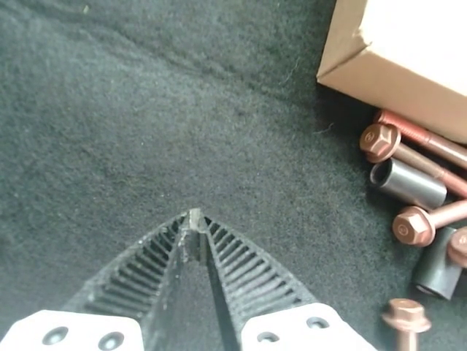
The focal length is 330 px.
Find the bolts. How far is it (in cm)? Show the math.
Location: (379, 140)
Opposite edges: (365, 151), (397, 128)
Apparent size = √((397 − 365)² + (151 − 128)²) = 39 px
Actual size ≈ 1.7 cm
Distance = focal length × actual size ÷ apparent size = 330 × 1.7 ÷ 39 = 14.4 cm
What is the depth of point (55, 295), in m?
0.12
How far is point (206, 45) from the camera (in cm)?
13.7
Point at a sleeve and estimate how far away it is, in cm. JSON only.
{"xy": [408, 183], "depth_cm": 14.6}
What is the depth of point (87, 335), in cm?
7.0
